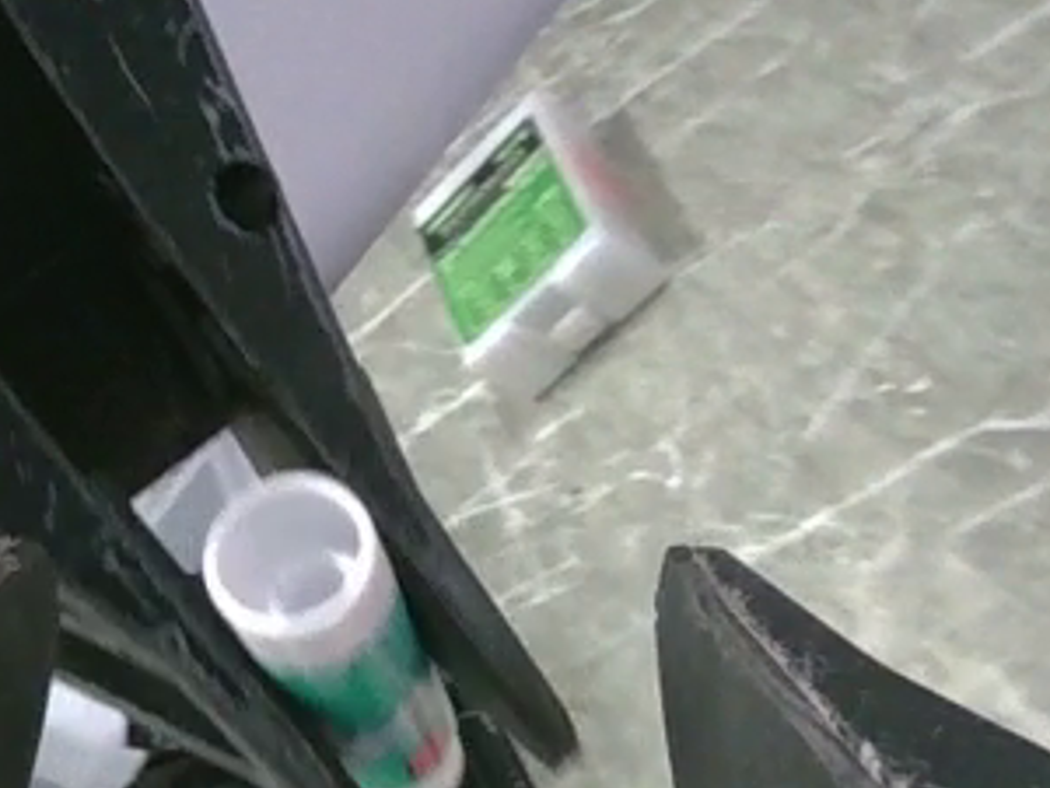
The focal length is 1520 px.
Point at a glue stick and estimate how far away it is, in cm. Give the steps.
Location: (299, 579)
Opposite edges: (281, 681), (406, 618)
Span in the image = √((406 − 281)² + (681 − 618)²) = 140 px
Real span ≈ 1.6 cm
Distance from the camera = focal length × real span / span in the image = 1520 × 1.6 / 140 = 17.4 cm
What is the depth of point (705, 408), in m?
0.591
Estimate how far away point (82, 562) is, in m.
0.178
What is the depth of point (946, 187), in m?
0.543
